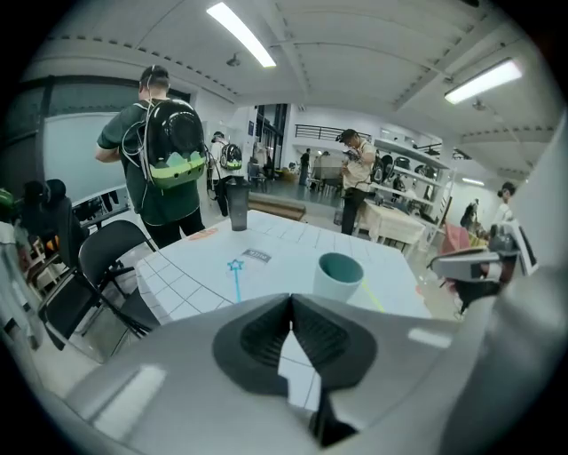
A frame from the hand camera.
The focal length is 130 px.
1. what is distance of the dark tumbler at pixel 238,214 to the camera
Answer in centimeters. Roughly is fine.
49 centimeters or so.
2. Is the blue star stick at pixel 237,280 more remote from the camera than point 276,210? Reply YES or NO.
NO.
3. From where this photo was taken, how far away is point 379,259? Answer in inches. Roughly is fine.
The camera is 17 inches from point 379,259.
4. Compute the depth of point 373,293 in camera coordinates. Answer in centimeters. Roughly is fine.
Maybe 30 centimeters.
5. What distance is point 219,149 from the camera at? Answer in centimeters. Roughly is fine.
Approximately 189 centimeters.
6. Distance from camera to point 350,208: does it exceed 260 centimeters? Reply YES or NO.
NO.
